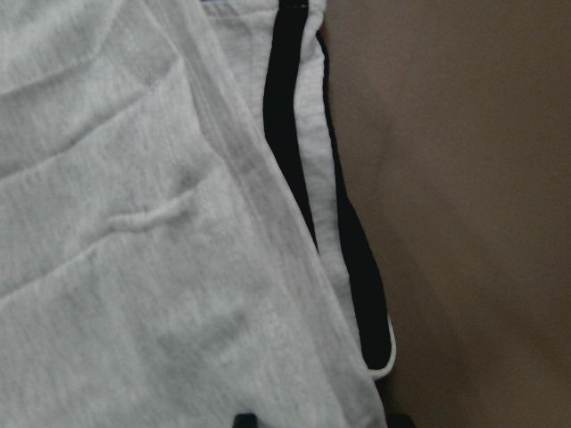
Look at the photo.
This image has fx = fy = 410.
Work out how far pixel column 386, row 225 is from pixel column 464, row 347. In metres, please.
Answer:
0.051m
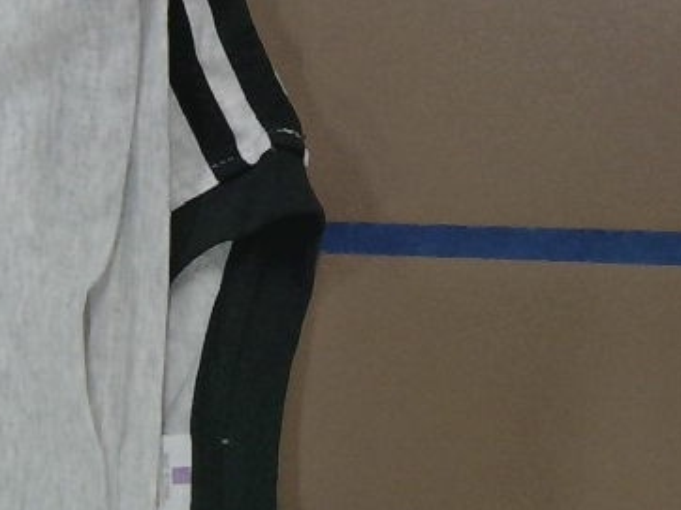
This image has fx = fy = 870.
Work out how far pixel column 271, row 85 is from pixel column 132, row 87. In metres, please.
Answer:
0.044m
